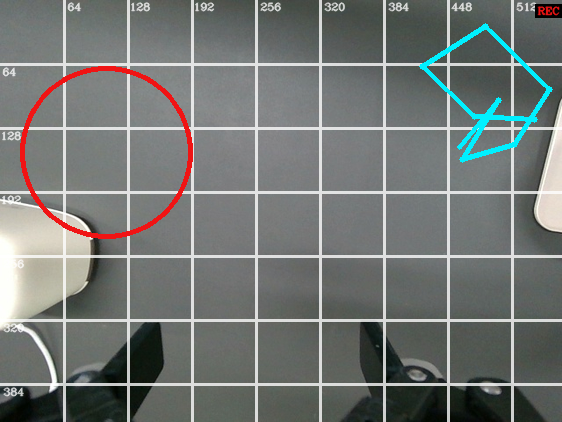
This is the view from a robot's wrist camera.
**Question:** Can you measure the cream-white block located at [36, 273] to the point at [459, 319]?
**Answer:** 62 centimeters

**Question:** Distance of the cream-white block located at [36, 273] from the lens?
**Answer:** 42 centimeters

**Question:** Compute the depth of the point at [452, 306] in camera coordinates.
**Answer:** 55 centimeters

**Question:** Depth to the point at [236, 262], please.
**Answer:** 55 centimeters

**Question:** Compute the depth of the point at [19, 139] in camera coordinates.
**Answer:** 53 centimeters

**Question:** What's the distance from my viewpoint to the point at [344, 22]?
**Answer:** 50 centimeters

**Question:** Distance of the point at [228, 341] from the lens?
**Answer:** 57 centimeters

